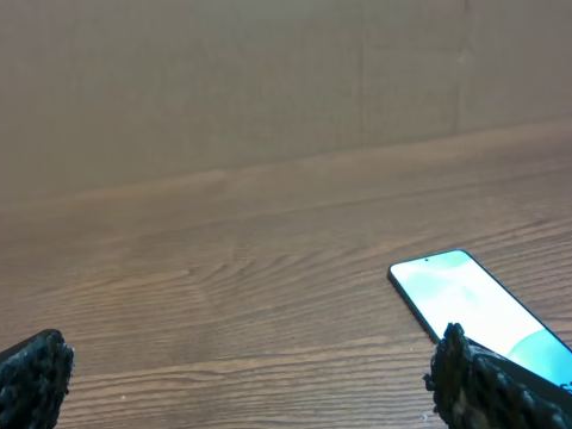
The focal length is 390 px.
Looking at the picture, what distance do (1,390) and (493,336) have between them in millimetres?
302

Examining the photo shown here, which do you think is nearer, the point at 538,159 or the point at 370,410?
the point at 370,410

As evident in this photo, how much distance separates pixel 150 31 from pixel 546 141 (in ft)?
1.89

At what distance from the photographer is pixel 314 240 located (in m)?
0.43

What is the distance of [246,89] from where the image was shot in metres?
0.57

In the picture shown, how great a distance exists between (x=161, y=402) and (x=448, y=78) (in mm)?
573

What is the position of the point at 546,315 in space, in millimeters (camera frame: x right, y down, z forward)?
(198, 77, 308)

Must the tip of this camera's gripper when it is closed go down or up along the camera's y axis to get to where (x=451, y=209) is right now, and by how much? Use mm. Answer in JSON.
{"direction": "up", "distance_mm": 40}

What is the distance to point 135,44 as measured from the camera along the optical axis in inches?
20.68

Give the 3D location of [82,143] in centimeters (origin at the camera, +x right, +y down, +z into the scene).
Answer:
(-31.9, -11.1, 58.3)

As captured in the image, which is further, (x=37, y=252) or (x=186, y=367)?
(x=37, y=252)

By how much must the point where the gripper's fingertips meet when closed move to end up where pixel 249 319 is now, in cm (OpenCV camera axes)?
(-2.4, 5.8, 24.0)

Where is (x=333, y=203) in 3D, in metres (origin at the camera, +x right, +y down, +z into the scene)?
(0.058, -0.014, 0.490)

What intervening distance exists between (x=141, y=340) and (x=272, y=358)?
11.9 centimetres

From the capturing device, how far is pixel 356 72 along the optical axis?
0.58 m

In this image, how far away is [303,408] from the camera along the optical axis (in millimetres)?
261

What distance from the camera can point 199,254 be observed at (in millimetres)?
427

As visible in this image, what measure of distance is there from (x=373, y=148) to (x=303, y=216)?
0.719 feet

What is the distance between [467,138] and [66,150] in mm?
625

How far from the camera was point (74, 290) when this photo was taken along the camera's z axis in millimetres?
396

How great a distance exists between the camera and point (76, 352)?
12.68 inches

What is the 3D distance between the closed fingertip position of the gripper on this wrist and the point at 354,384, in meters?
0.21

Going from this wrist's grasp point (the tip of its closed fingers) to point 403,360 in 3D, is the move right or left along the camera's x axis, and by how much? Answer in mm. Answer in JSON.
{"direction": "right", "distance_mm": 93}

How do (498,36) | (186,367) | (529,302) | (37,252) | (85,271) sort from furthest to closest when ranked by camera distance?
1. (498,36)
2. (37,252)
3. (85,271)
4. (529,302)
5. (186,367)

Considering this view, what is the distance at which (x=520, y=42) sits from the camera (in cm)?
58.1

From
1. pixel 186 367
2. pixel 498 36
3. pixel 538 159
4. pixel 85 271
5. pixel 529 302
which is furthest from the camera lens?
pixel 498 36

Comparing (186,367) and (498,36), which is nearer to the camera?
(186,367)
